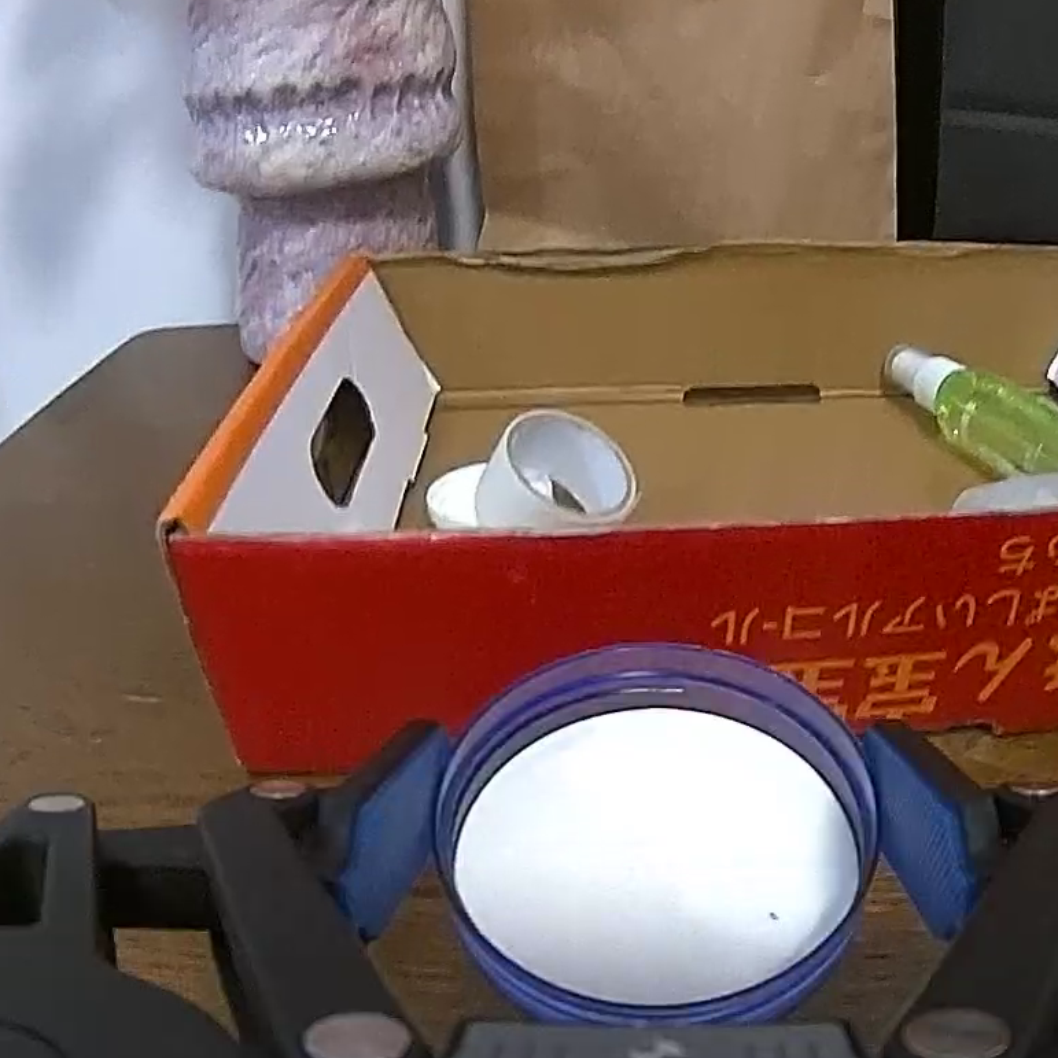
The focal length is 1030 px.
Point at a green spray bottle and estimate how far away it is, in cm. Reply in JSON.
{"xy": [999, 416], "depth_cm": 37.3}
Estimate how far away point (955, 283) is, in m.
0.42
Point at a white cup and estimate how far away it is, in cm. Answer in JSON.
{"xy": [549, 475], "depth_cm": 32.5}
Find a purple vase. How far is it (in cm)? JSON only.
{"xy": [314, 78], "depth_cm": 39.2}
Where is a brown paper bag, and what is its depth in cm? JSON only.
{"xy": [679, 26], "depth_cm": 43.7}
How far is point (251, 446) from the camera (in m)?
0.25
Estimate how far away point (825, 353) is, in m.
0.43
